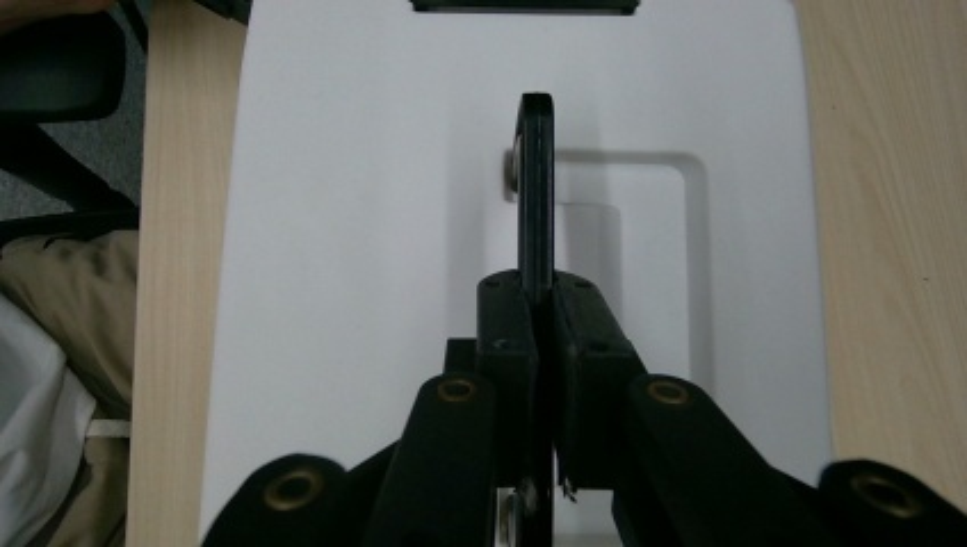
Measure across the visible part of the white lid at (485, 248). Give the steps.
Physical span ≈ 16.2 cm
Edges: (221, 266), (815, 226)
Apparent span = sqrt((815 - 221)^2 + (266 - 226)^2) = 595 px
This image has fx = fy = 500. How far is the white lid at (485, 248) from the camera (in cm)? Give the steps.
Depth = focal length * physical span / apparent span = 500 * 16.2 / 595 = 13.6 cm
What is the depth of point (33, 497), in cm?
35.3
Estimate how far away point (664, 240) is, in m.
0.135
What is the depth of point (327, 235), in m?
0.137
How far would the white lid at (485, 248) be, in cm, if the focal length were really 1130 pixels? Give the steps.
Depth = focal length * physical span / apparent span = 1130 * 16.2 / 595 = 30.8 cm
